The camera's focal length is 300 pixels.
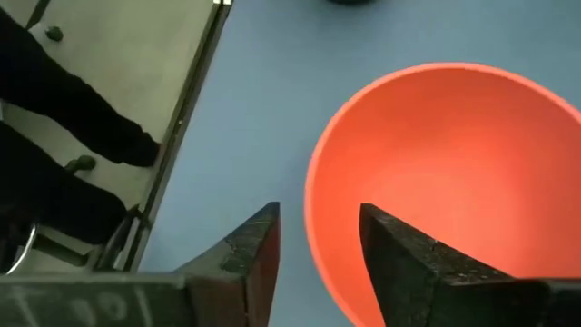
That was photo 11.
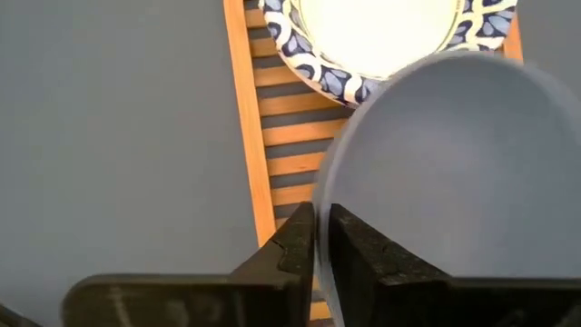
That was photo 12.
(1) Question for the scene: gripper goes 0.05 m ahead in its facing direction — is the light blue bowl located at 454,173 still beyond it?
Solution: No
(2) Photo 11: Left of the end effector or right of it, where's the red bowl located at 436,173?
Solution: right
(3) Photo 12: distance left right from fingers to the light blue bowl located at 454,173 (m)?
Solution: 0.068 to the right
